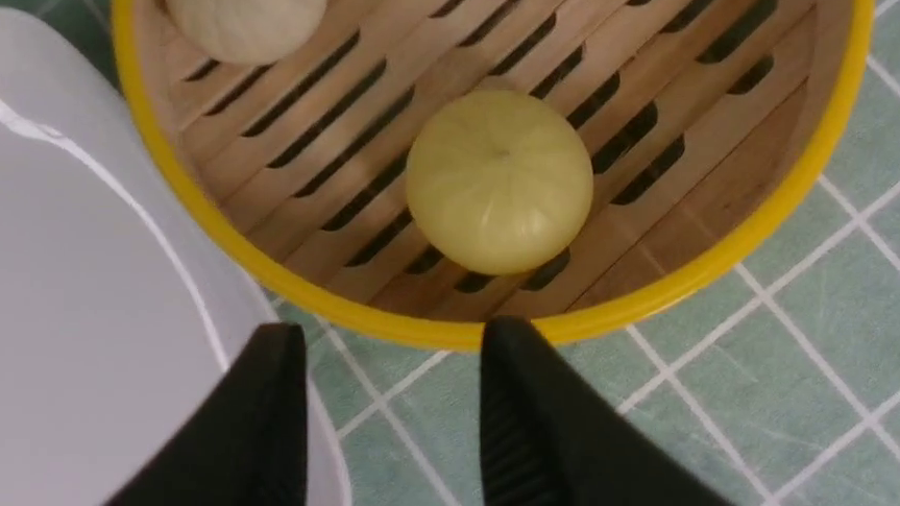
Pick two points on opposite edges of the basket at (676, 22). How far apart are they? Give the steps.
True size ≈ 21.7 cm
Edges: (117, 52), (867, 52)
Size in the image = 867 - 117 = 750 px
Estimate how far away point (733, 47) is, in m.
0.307
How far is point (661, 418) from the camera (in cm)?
30.6
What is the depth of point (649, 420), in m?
0.307
